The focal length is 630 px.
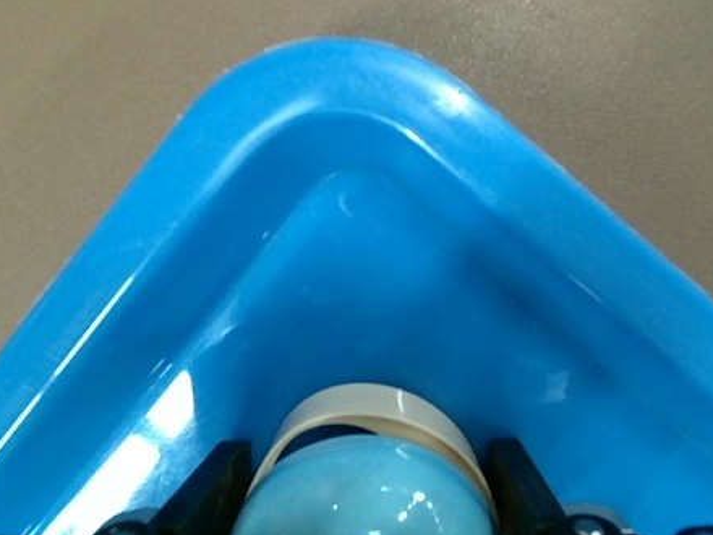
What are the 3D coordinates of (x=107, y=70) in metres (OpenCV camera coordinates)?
(-0.059, -0.047, 0.152)

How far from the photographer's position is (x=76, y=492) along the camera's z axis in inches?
6.45

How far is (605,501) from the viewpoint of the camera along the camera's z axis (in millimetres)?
149

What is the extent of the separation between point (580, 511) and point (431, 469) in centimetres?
4.6

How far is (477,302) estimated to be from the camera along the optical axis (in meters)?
0.145

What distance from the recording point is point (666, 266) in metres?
0.113

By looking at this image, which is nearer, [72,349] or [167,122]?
[72,349]

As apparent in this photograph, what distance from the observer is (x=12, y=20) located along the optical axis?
6.04 inches

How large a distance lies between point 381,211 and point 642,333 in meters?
0.062

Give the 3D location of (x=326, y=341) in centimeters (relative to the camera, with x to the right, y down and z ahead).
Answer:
(-0.7, 1.7, 15.2)

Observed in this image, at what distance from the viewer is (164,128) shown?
153 millimetres

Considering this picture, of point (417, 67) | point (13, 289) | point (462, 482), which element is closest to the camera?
point (417, 67)

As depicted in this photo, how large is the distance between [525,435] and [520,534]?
28 mm

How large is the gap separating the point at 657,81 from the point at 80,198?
0.459 ft

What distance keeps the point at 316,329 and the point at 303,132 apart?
0.051 metres

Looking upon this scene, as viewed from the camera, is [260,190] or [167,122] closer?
[260,190]

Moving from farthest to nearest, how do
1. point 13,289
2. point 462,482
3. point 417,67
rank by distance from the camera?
1. point 13,289
2. point 462,482
3. point 417,67

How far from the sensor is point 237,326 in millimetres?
154

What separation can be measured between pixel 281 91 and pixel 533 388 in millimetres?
88

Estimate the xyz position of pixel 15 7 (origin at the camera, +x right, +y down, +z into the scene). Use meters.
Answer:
(-0.081, -0.062, 0.153)

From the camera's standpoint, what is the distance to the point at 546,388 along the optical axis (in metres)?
0.146

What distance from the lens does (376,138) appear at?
123 mm

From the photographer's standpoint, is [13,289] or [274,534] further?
[13,289]
